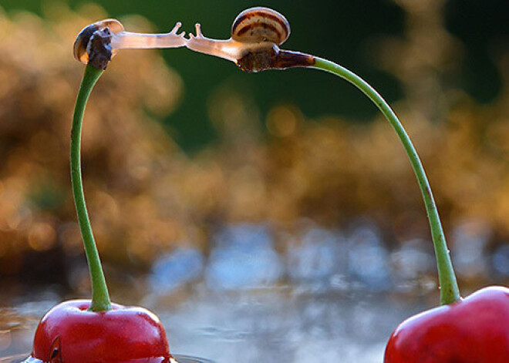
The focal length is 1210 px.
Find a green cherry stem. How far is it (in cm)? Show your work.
Pixel: (80, 196)
Endpoints: (87, 65), (94, 310)
Span in the image = sqrt((94 - 87)**2 + (310 - 65)**2) = 245 px
Actual span ~ 4.3 cm
Depth = focal length * actual span / span in the image = 1210 * 4.3 / 245 = 21.2 cm
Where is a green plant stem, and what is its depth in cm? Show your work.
Pixel: (420, 175)
Endpoints: (325, 59), (460, 297)
Span in the image = sqrt((460 - 325)**2 + (297 - 59)**2) = 274 px
Actual span ~ 4.5 cm
Depth = focal length * actual span / span in the image = 1210 * 4.5 / 274 = 19.9 cm
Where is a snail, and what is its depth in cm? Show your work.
Pixel: (254, 42)
Endpoints: (189, 38), (312, 58)
Span in the image = sqrt((312 - 189)**2 + (58 - 38)**2) = 125 px
Actual span ~ 2.0 cm
Depth = focal length * actual span / span in the image = 1210 * 2.0 / 125 = 19.4 cm
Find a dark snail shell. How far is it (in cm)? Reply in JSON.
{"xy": [261, 26], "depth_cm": 19.0}
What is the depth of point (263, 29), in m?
0.190
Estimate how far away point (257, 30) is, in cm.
19.1
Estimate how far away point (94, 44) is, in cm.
19.9
